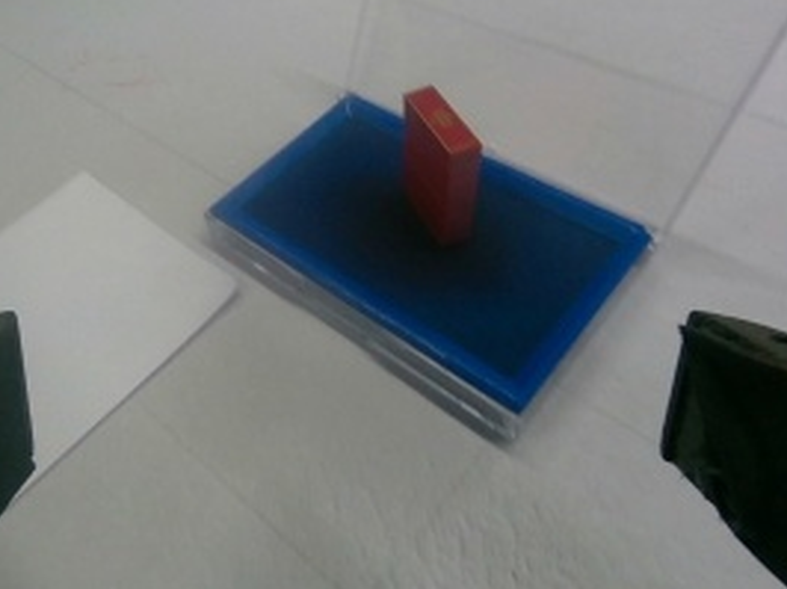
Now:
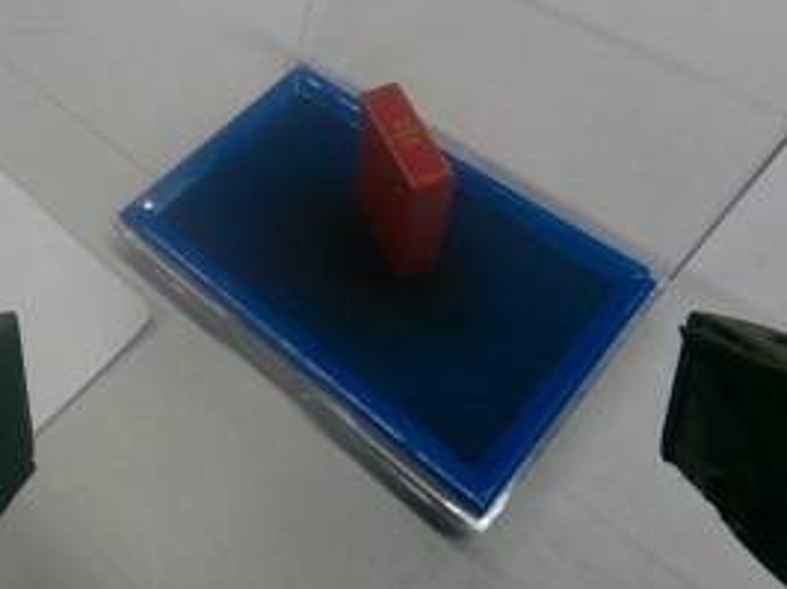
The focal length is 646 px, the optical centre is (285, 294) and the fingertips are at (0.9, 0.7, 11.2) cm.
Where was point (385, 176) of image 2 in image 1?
[427, 155]
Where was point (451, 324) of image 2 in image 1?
[484, 275]
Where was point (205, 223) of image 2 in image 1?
[280, 212]
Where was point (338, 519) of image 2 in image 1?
[401, 432]
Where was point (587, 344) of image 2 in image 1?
[597, 285]
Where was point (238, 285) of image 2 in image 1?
[310, 255]
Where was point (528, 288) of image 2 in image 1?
[546, 247]
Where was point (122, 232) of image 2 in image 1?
[213, 221]
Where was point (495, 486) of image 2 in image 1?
[529, 392]
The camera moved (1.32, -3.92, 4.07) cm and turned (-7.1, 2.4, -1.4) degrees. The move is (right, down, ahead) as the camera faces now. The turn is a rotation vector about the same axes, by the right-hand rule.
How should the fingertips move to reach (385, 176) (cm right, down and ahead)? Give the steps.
Match in image 1: (427, 155)
Lens distortion: small
With the camera's turn undone = (427, 155) rotated by (7.1, -2.4, 1.4) degrees = (408, 73)
Parallax in y = 73 - 176 = -103 px
Pixels from centre = 73 - 294 = -221 px
Depth = (focal length * move down - pixels from centre * move ahead) / parallax = (646 * (-3.92) - (-221) * 4.07) / (-103) = (-2532.32 - (-899.47)) / (-103) = -1632.85 / (-103) = 15.9 cm
Right of the camera = (x - centre x) * depth / focal length = (385 - 285) * 15.9 / 646 = 2.5 cm
Down from the camera = (y - centre y) * depth / focal length = (176 - 294) * 15.9 / 646 = -2.9 cm
From the fingertips = (right, down, depth) - fingertips = (2.5, -2.9, 15.9) - (0.9, 0.7, 11.2) = (1.6, -3.6, 4.7) cm
Between the fingers? no
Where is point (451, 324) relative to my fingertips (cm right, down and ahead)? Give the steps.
Match in image 1: (484, 275)
Lens distortion: small
With the camera's turn undone = (484, 275) rotated by (7.1, -2.4, 1.4) degrees = (458, 199)
Parallax in y = 199 - 324 = -125 px
Pixels from centre = 199 - 294 = -95 px
Depth = (focal length * move down - pixels from centre * move ahead) / parallax = (646 * (-3.92) - (-95) * 4.07) / (-125) = (-2532.32 - (-386.65)) / (-125) = -2145.67 / (-125) = 17.2 cm
Right of the camera = (x - centre x) * depth / focal length = (451 - 285) * 17.2 / 646 = 4.4 cm
Down from the camera = (y - centre y) * depth / focal length = (324 - 294) * 17.2 / 646 = 0.8 cm
From the fingertips = (right, down, depth) - fingertips = (4.4, 0.8, 17.2) - (0.9, 0.7, 11.2) = (3.5, 0.1, 6.0) cm
Between the fingers? no
